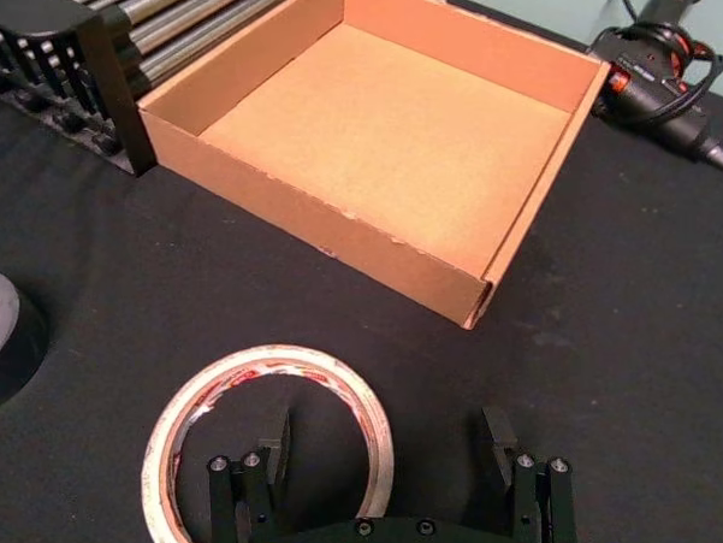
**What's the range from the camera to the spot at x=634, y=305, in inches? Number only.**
9.3

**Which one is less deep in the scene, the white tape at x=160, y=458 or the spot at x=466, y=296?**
white tape at x=160, y=458

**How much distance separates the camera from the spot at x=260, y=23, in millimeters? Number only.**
289

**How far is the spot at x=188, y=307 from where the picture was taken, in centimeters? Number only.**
22.1

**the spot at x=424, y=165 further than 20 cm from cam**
yep

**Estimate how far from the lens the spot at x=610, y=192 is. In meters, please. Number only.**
0.280

